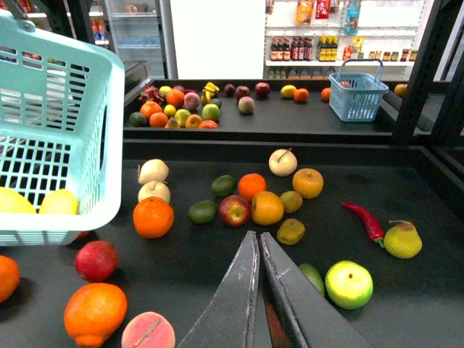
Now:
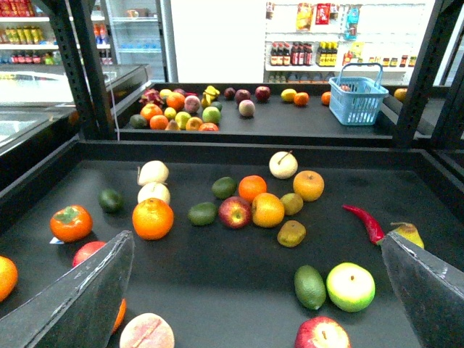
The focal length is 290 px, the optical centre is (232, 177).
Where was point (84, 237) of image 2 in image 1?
[85, 237]
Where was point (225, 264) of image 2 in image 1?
[224, 262]
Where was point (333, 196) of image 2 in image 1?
[332, 193]
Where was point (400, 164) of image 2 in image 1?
[399, 161]
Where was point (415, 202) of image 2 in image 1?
[414, 199]
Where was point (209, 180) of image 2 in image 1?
[209, 178]
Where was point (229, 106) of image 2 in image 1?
[229, 103]
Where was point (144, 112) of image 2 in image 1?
[144, 109]
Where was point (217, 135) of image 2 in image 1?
[216, 132]
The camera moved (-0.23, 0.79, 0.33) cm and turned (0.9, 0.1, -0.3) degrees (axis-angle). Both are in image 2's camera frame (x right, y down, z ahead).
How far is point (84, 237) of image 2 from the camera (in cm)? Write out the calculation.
In image 1: (85, 237)
Lens distortion: small
Corrected for the turn = (85, 237) rotated by (-0.9, -0.1, 0.3) degrees = (84, 241)
Shift in y = 241 - 237 = 4 px, too small to triangulate
Depth ≈ 71.9 cm
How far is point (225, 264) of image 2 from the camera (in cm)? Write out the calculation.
In image 1: (224, 262)
Lens distortion: small
Corrected for the turn = (224, 262) rotated by (-0.9, -0.1, 0.3) degrees = (223, 267)
Shift in y = 267 - 264 = 3 px, too small to triangulate
Depth ≈ 64.6 cm
